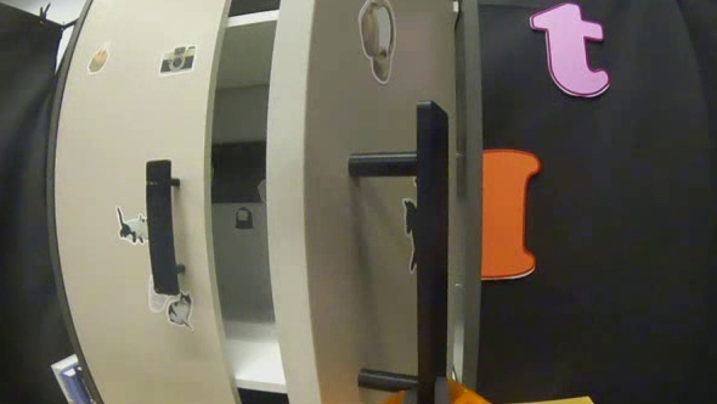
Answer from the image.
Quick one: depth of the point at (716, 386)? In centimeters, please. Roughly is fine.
59 cm
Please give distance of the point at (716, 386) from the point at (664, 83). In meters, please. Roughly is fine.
0.96 m
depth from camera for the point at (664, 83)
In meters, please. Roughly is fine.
0.73 m
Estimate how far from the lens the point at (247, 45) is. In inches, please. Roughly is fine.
18 in
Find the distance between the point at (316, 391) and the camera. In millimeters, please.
126 mm
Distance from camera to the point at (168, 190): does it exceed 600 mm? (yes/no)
no
